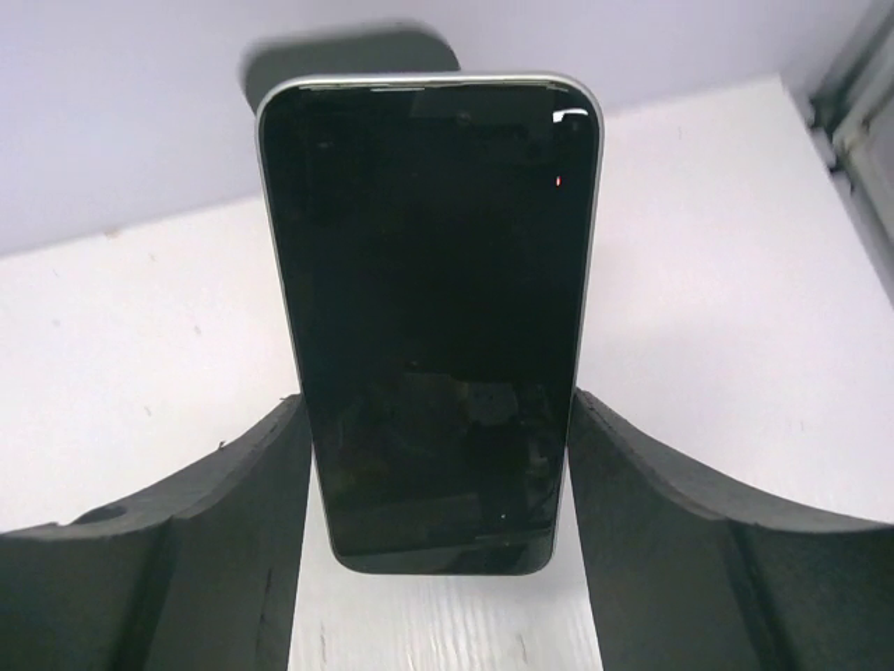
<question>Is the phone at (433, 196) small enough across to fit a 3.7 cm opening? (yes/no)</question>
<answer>no</answer>
